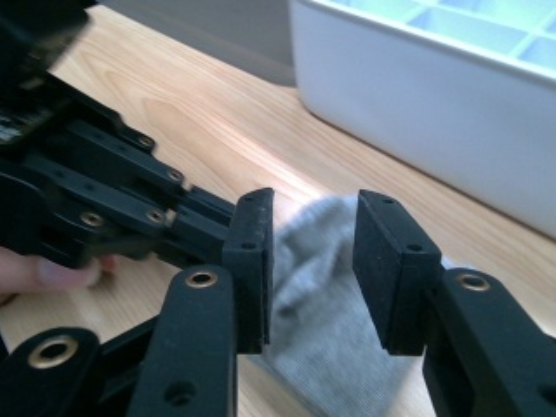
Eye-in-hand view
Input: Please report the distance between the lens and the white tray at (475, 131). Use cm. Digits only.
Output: 16.9
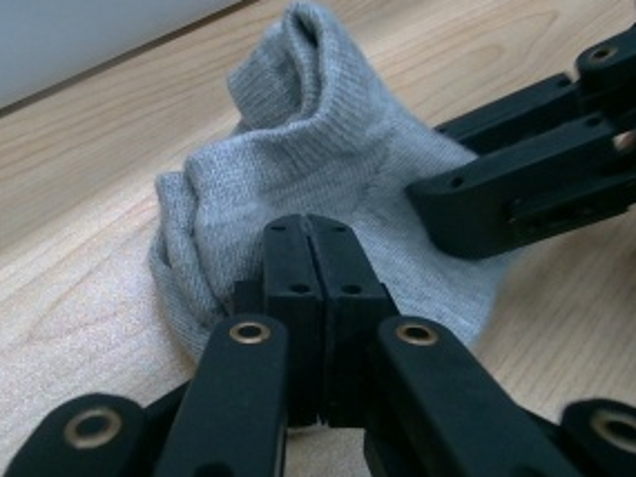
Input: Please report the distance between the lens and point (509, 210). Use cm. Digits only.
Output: 9.8
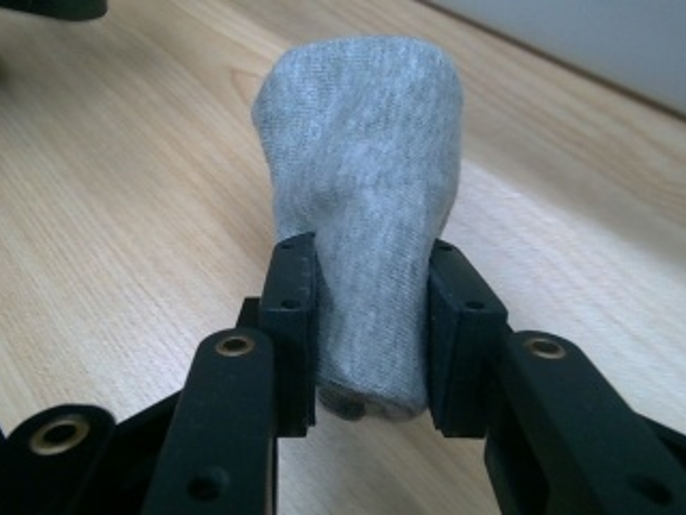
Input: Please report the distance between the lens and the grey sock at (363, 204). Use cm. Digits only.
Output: 8.5
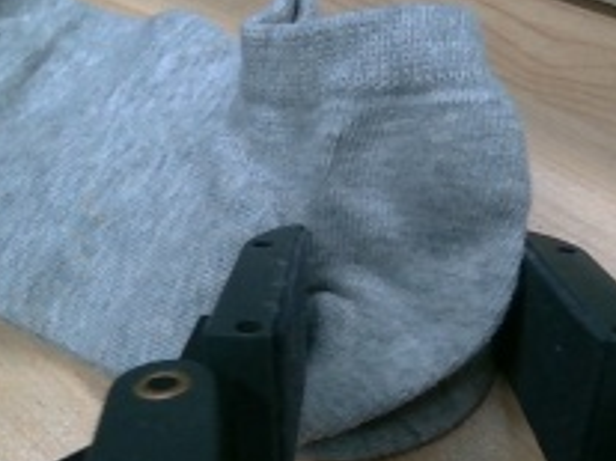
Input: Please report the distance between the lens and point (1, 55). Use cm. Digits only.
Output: 14.5
